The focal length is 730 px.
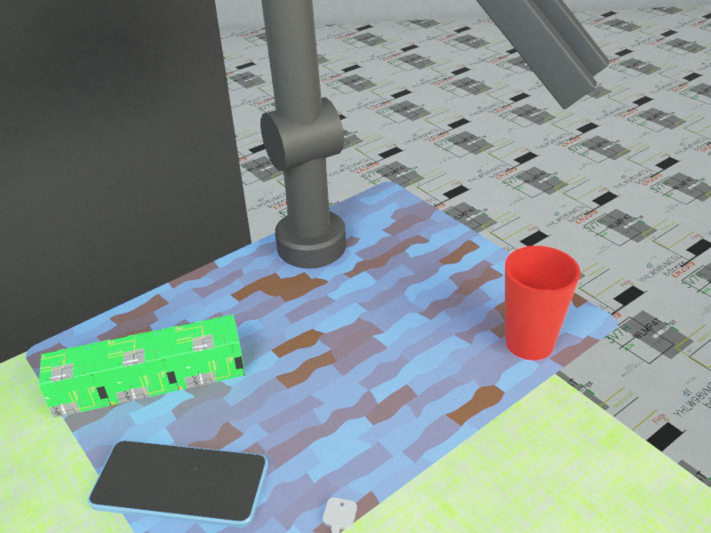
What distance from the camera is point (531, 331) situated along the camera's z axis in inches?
28.19

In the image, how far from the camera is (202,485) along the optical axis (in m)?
0.63

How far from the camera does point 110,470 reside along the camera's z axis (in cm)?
64.7

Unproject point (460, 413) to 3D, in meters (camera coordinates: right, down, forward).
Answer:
(0.101, 0.141, 0.695)

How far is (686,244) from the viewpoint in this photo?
2142 millimetres

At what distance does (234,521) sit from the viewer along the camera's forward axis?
0.60 metres

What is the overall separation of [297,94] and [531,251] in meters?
0.29

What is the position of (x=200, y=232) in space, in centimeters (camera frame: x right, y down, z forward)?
(-25.8, -5.7, 120.7)

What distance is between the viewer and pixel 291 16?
0.70 metres

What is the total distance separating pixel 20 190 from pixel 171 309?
1.075 feet

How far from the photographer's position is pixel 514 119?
277.9 centimetres

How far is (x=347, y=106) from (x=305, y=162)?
2179mm

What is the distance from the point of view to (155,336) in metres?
0.72

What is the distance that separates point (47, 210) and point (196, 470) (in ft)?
1.78

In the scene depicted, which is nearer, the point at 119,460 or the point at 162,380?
the point at 119,460

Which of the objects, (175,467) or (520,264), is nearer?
(175,467)

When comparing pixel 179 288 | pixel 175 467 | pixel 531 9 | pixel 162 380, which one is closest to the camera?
pixel 531 9

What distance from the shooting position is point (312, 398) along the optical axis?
28.18 inches

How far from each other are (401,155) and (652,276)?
0.97 metres

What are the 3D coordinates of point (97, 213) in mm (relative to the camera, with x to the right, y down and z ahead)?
(-381, -78, 1071)

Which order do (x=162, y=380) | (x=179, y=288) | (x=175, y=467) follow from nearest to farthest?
(x=175, y=467) → (x=162, y=380) → (x=179, y=288)

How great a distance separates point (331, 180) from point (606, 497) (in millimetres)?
1944

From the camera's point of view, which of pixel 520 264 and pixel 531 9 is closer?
pixel 531 9
